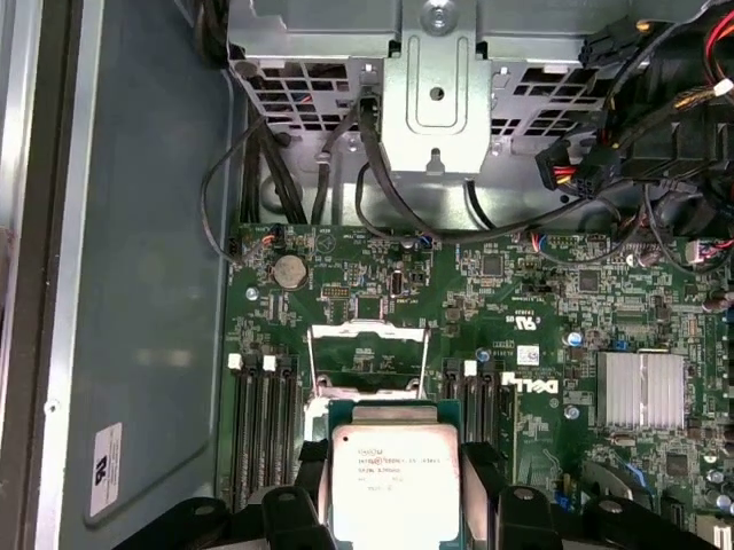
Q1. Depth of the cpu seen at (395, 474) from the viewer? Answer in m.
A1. Roughly 0.147 m.

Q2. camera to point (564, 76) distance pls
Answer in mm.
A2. Roughly 213 mm.

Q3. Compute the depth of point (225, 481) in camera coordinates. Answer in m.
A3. Roughly 0.271 m.

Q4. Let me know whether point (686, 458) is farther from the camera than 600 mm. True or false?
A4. False.

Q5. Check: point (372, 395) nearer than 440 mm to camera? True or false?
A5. True.

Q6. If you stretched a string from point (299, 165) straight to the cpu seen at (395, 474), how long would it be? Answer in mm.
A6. Roughly 216 mm.

